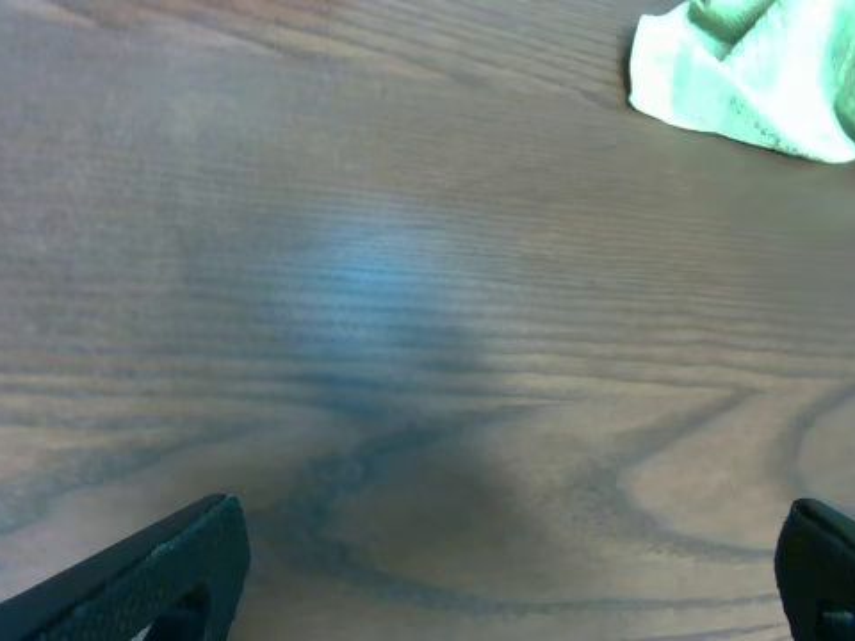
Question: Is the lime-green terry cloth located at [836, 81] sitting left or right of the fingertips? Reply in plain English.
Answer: The lime-green terry cloth located at [836, 81]? right.

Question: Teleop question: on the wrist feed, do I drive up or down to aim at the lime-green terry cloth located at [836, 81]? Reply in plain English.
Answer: The gripper should go up.

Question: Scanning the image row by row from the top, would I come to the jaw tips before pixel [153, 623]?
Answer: Yes.

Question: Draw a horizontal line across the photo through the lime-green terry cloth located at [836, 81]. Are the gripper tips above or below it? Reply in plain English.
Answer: The gripper tips appear below the lime-green terry cloth located at [836, 81] in the photo.

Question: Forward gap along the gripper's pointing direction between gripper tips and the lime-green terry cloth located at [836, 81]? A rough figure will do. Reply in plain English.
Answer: 37 centimeters ahead.

